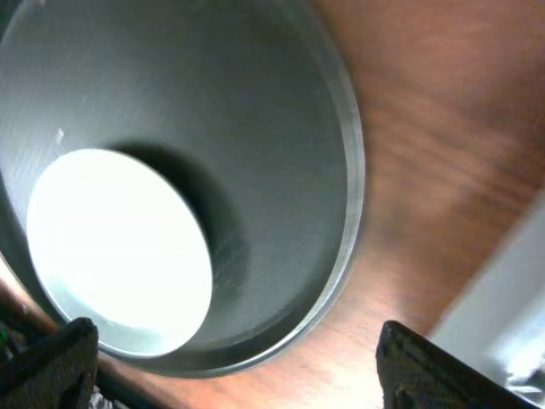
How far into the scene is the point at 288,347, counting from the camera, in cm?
Around 29.0 centimetres.
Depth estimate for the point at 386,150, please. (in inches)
Maybe 9.6 inches.
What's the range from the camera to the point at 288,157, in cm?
That's 26.0 centimetres.
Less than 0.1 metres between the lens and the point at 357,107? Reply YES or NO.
NO
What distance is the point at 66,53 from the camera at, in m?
I'd estimate 0.283 metres.
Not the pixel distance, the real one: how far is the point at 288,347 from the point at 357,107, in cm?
Roughly 18.5 centimetres.
